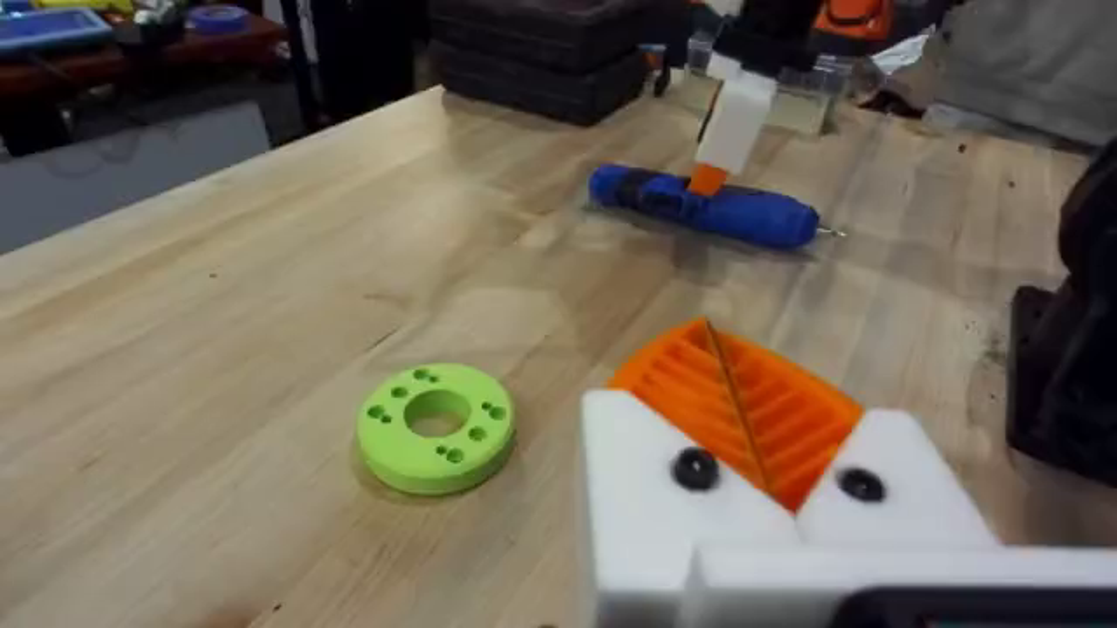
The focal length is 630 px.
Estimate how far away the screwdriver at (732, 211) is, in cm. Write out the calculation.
True size ≈ 23.9 cm
Edges: (591, 184), (844, 234)
Size in pixels = √((844 - 591)² + (234 - 184)²) = 258 px
Depth = focal length × true size / size in pixels = 630 × 23.9 / 258 = 58.4 cm
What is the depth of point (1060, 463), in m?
0.38
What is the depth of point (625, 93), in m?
0.84
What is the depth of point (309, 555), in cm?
31.4
